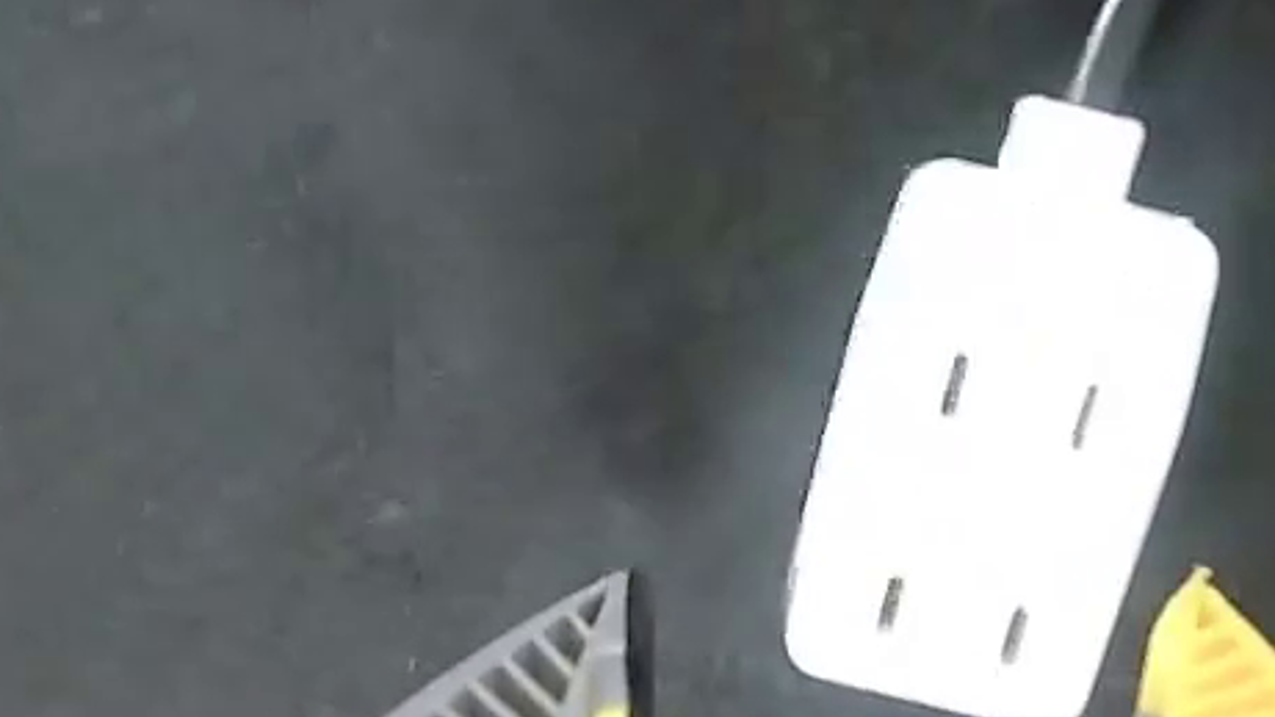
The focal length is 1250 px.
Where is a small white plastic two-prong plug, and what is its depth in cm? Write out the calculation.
Pixel: (1013, 394)
Edge pixels: (929, 704), (1089, 111)
Apparent size = sqrt((1089 - 929)^2 + (704 - 111)^2) = 614 px
Actual size ≈ 5.6 cm
Depth = focal length * actual size / apparent size = 1250 * 5.6 / 614 = 11.4 cm
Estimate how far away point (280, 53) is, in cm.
12.7
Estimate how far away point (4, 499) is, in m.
0.145
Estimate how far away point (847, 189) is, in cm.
12.5
